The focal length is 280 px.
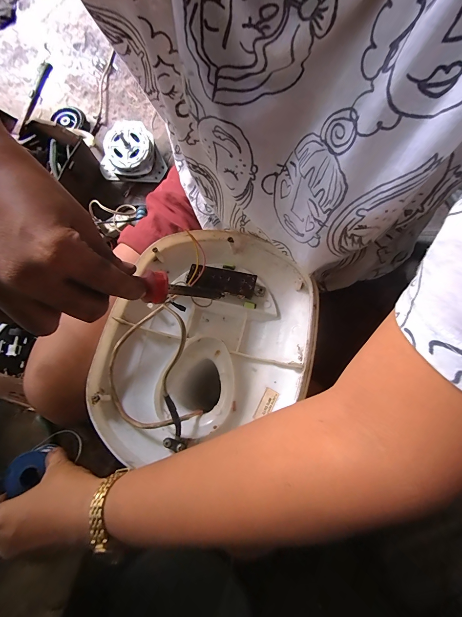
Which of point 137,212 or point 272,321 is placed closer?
point 272,321

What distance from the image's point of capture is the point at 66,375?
0.313 m

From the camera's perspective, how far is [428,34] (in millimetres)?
114

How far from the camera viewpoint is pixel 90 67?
0.877 meters

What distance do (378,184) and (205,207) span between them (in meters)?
0.247

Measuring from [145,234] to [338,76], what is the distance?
0.919 ft

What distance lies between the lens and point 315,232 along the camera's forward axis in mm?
223

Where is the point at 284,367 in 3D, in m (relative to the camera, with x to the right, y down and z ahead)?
(0.058, 0.064, 0.298)

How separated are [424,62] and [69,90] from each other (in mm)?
1103

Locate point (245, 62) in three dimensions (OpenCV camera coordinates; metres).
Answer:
(0.010, -0.164, 0.184)

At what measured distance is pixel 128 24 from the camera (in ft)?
0.786

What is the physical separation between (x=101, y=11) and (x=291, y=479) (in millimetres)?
371

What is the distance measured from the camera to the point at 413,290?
13.1 centimetres

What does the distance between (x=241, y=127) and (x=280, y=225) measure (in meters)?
0.093

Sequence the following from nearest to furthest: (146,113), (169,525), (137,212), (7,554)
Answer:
(169,525) → (7,554) → (137,212) → (146,113)

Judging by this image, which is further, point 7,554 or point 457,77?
point 7,554

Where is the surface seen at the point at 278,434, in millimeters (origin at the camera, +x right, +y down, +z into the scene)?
(29, 77, 169)

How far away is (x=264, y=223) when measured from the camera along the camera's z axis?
10.86 inches

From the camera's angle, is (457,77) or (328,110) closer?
(457,77)

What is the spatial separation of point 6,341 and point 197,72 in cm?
68.2

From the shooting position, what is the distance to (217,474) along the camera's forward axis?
16.9cm

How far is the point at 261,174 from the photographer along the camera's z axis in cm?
23.9

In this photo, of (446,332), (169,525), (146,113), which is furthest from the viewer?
(146,113)
